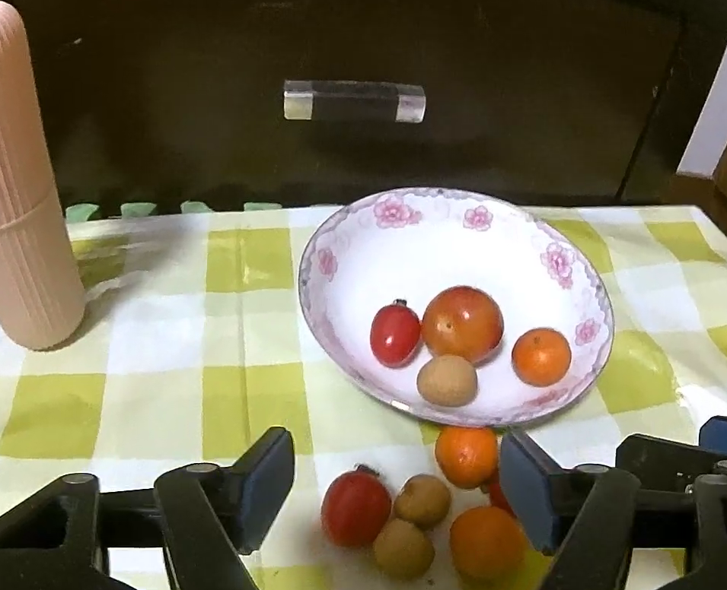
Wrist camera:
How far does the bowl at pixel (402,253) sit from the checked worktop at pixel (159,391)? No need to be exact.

17 cm

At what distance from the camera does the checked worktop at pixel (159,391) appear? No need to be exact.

29 cm

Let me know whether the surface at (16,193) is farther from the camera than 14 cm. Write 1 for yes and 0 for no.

1

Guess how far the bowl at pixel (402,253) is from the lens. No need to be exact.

37 cm

